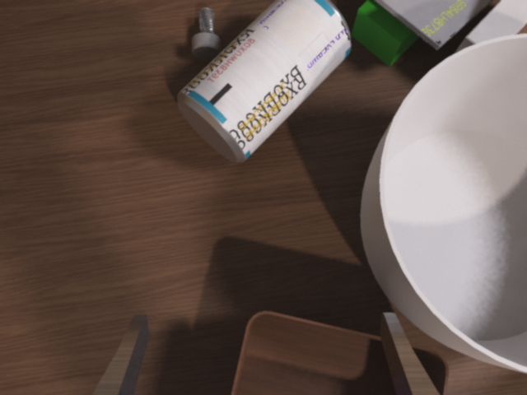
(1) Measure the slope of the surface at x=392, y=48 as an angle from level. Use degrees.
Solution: 90
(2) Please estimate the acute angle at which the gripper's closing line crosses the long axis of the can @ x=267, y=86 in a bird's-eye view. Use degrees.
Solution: 47
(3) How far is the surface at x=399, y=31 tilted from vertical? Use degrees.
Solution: 90
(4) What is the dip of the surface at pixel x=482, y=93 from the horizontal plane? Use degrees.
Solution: 83
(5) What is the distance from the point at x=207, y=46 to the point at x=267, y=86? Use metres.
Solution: 0.081
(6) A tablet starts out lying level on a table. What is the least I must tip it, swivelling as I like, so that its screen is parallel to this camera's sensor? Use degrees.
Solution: 14
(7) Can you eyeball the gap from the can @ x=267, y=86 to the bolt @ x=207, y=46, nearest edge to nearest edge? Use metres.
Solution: 0.018
